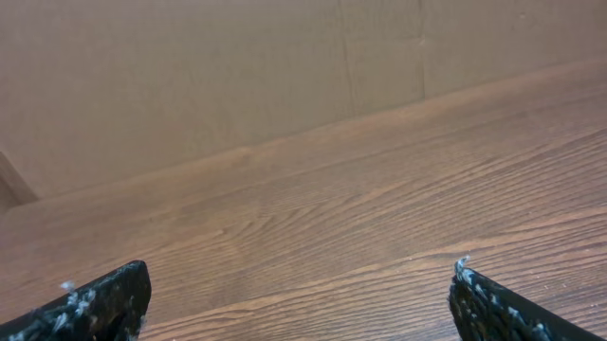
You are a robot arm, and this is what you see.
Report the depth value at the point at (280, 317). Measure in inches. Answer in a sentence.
The depth of the point at (280, 317) is 10.8in.
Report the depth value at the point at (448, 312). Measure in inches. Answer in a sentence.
The depth of the point at (448, 312) is 9.6in.
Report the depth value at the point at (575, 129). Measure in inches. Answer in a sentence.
The depth of the point at (575, 129) is 16.4in.
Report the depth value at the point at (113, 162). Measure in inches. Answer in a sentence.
The depth of the point at (113, 162) is 24.1in.
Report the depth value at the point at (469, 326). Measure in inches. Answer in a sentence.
The depth of the point at (469, 326) is 3.4in.
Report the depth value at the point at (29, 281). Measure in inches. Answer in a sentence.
The depth of the point at (29, 281) is 15.9in.
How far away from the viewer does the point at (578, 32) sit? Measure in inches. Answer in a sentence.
The range from the camera to the point at (578, 32) is 23.8in.
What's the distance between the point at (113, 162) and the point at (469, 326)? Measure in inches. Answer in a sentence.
In the real scene, the point at (113, 162) and the point at (469, 326) are separated by 26.8in, point to point.
